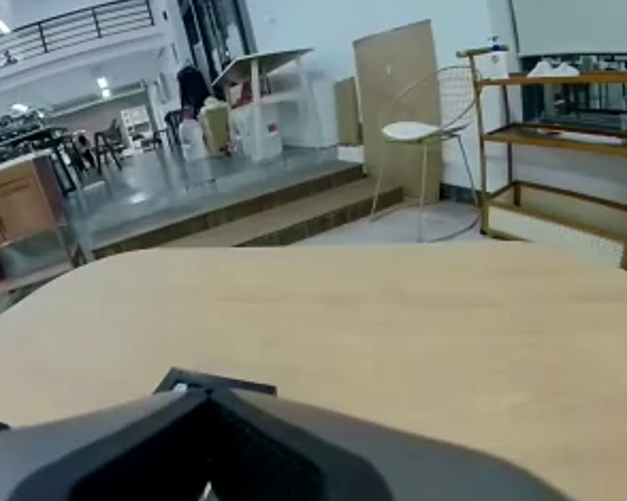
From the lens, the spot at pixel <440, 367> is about 307 mm away.
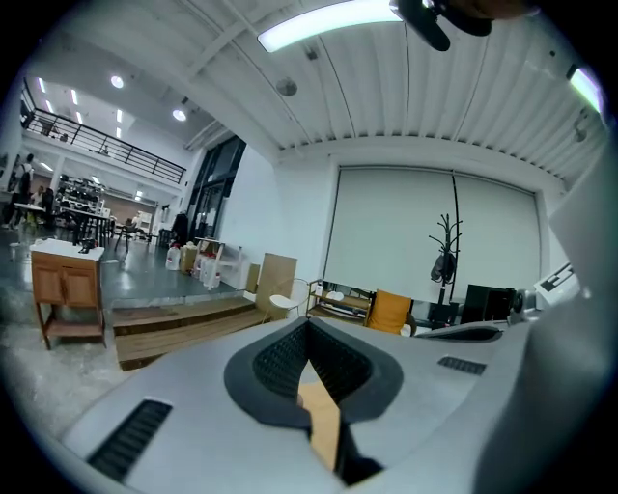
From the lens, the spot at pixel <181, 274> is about 2207 mm away.
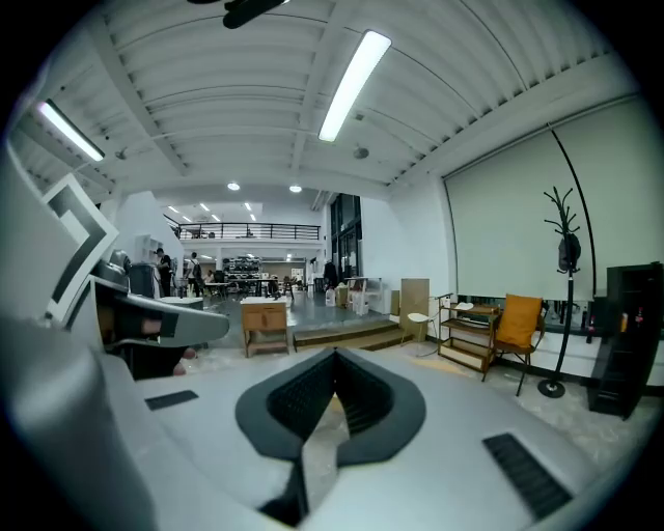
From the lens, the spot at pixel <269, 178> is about 2261 mm away.
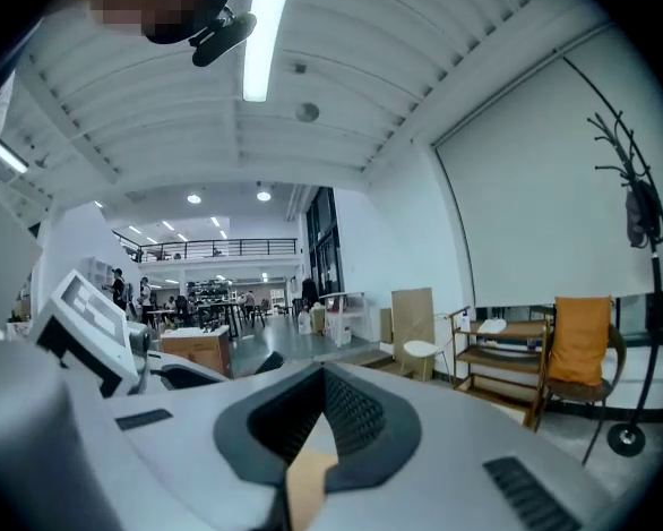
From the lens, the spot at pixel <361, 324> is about 2601 mm away.
